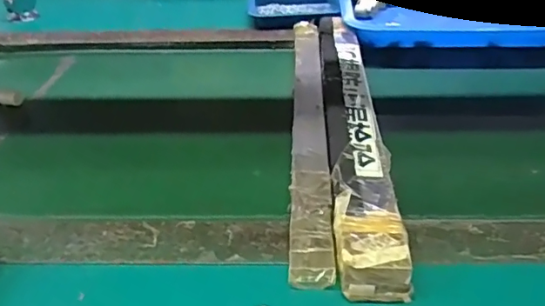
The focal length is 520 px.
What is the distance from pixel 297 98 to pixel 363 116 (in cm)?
9.2

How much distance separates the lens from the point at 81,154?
59.2cm

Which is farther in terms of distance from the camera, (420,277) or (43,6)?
(43,6)

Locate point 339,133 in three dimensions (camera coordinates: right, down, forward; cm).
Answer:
(6.5, -1.9, 50.4)

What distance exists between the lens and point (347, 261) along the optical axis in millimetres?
359

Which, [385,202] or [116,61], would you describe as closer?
[385,202]

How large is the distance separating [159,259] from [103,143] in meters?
0.239

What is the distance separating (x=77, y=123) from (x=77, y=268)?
313 mm

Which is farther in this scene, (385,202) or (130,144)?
(130,144)

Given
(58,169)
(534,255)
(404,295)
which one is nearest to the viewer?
(404,295)

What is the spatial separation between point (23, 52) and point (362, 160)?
586mm

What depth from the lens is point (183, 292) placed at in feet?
1.247

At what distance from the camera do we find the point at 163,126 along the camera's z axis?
681mm

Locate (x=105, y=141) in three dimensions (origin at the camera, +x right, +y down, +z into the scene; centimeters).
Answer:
(-19.4, -1.4, 60.1)

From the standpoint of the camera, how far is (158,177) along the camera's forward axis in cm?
57.5

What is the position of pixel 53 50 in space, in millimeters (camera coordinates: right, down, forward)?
(-346, -162, 818)

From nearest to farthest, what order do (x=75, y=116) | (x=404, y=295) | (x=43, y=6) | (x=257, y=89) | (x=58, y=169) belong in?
(x=404, y=295) < (x=58, y=169) < (x=75, y=116) < (x=257, y=89) < (x=43, y=6)

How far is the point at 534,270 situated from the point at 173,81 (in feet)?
1.778

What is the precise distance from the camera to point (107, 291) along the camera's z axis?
0.382 m

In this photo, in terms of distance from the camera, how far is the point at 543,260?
1.287ft

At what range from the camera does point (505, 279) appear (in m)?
0.376

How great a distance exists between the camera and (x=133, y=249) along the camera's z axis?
417 mm

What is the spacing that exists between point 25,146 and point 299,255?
0.359 meters
